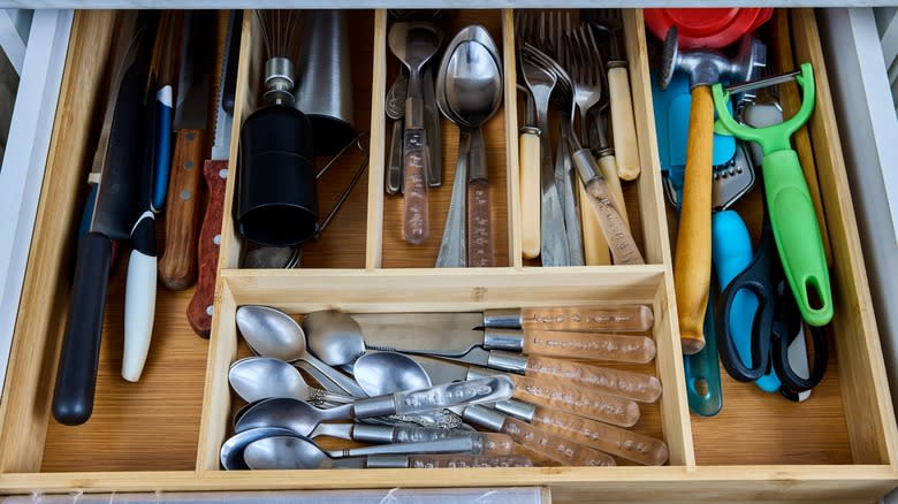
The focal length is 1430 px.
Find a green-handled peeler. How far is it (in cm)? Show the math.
Pixel: (788, 197)
Opposite edges: (762, 79), (820, 323)
Apparent size = √((820 − 762)² + (323 − 79)²) = 251 px
True size ≈ 14.5 cm
Depth = focal length × true size ÷ apparent size = 1430 × 14.5 ÷ 251 = 82.6 cm
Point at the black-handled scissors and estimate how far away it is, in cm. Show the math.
Pixel: (768, 322)
Opposite edges: (766, 214), (784, 389)
Apparent size = √((784 − 766)² + (389 − 214)²) = 176 px
True size ≈ 10.0 cm
Depth = focal length × true size ÷ apparent size = 1430 × 10.0 ÷ 176 = 81.2 cm
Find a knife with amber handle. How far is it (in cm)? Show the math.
Pixel: (541, 392)
Opposite edges: (412, 358), (638, 415)
Apparent size = √((638 − 412)² + (415 − 358)²) = 233 px
True size ≈ 13.3 cm
Depth = focal length × true size ÷ apparent size = 1430 × 13.3 ÷ 233 = 81.6 cm
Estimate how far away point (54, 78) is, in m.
0.852
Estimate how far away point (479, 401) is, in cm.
79.5
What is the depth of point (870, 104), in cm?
82.5
